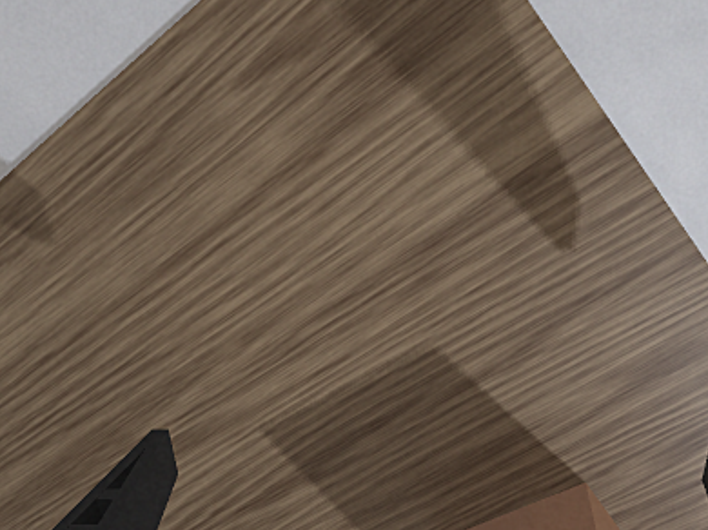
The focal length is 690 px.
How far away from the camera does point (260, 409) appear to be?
167mm

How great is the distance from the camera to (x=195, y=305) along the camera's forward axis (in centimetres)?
15.3

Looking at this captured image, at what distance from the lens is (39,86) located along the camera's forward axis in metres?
0.131

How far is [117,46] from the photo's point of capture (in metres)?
0.125

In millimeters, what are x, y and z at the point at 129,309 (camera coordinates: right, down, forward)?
(-47, 9, 156)

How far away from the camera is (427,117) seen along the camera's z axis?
0.407 feet

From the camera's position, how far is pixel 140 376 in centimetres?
16.6

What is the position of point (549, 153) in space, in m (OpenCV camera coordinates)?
(0.037, -0.021, 0.125)

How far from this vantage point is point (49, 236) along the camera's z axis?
14.8 centimetres

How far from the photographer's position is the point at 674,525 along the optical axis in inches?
6.85

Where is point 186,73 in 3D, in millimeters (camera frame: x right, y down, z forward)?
(-30, -35, 126)

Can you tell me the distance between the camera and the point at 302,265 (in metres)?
0.145
